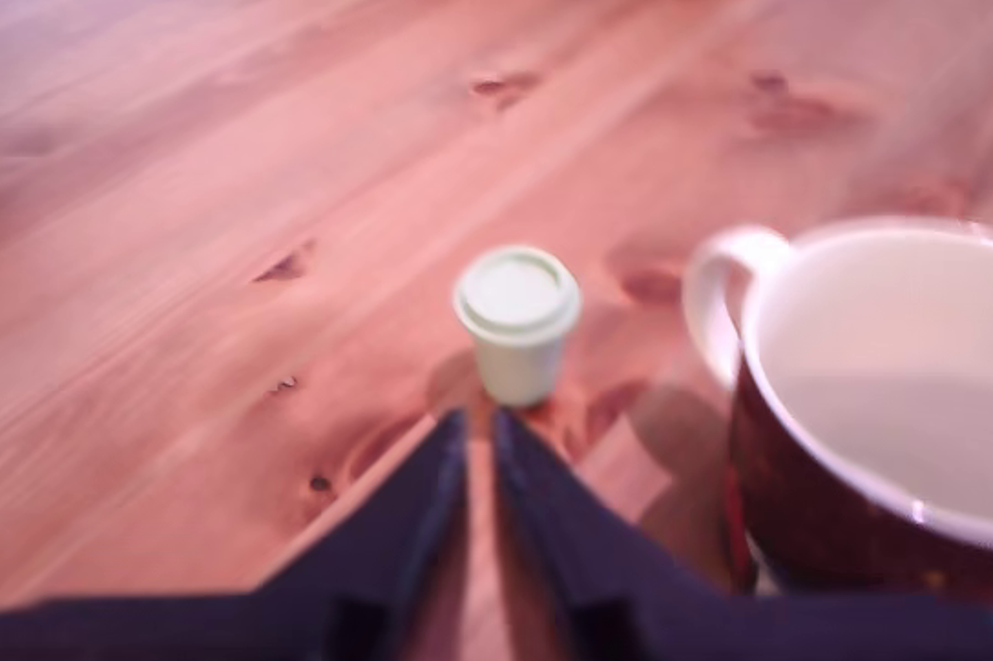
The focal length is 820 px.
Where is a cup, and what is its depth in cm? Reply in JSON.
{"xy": [517, 298], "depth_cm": 23.5}
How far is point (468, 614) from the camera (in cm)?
21.2
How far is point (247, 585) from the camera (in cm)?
22.2
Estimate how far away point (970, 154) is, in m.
0.34
